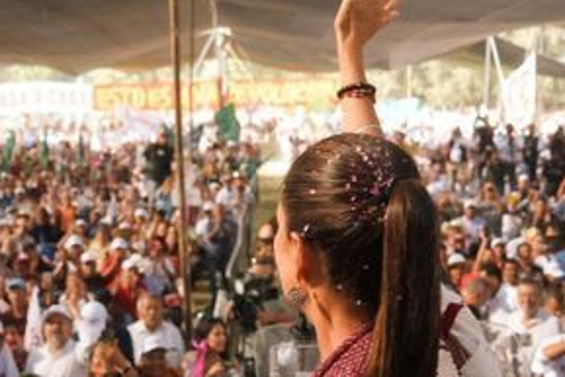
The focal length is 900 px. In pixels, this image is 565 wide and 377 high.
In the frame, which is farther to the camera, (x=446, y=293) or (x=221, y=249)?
(x=221, y=249)

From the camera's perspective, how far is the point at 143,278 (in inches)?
319

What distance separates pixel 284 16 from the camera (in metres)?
19.7

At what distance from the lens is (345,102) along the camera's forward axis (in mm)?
1953

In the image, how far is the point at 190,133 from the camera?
73.0 feet

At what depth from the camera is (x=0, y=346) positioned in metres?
5.62

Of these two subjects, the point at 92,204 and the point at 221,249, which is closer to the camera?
the point at 221,249

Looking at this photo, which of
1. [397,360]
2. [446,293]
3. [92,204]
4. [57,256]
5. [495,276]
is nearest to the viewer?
[397,360]

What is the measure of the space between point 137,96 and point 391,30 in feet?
48.1

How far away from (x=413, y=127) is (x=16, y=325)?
28338 mm

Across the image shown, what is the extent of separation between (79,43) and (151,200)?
25.1ft

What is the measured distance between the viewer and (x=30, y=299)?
680cm

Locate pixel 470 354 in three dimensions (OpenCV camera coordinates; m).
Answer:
(0.30, 0.26, 1.42)

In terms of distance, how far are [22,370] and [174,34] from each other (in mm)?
2447

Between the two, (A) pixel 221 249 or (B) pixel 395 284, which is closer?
(B) pixel 395 284

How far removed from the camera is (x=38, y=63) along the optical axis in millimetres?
27227

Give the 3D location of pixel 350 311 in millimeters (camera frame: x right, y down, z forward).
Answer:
(95, 170, 1244)

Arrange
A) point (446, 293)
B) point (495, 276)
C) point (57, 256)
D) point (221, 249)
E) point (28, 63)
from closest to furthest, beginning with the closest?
point (446, 293) < point (495, 276) < point (57, 256) < point (221, 249) < point (28, 63)

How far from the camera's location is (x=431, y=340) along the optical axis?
45.5 inches

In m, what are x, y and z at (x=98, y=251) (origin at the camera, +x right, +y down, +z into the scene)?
(-1.97, 0.67, 9.64)

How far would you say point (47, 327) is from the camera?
5.51m

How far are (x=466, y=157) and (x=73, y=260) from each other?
1510 centimetres

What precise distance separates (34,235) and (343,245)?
1097 cm
